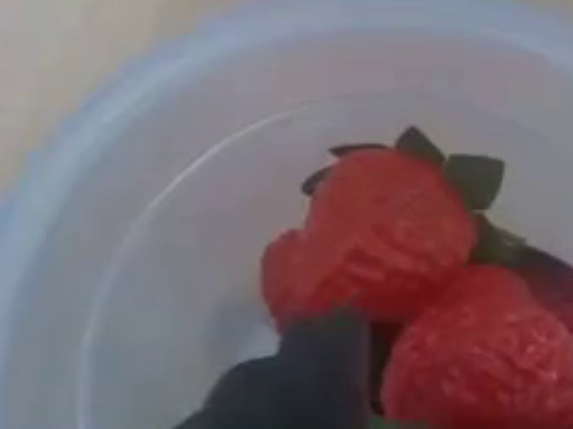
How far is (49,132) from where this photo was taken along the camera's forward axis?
0.187m

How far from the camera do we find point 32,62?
192mm

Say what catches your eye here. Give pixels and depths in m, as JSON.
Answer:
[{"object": "strawberry", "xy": [486, 359], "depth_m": 0.107}]

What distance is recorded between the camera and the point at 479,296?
11.4 cm

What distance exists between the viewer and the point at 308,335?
0.321 feet

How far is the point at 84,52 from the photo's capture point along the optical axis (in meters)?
0.192

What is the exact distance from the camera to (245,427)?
73 millimetres

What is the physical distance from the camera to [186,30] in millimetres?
190
